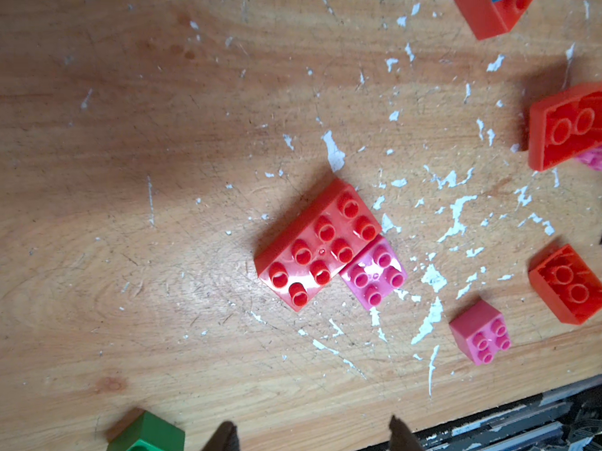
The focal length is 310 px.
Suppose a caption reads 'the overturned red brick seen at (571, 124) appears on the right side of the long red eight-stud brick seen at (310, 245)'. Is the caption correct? Yes.
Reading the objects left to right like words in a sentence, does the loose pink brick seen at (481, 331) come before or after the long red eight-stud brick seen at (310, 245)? After.
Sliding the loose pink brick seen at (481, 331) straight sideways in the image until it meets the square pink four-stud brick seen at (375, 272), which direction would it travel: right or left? Left.
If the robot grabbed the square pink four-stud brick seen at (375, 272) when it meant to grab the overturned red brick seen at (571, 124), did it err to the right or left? Left.
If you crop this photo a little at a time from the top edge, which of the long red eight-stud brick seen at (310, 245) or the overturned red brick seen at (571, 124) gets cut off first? The overturned red brick.
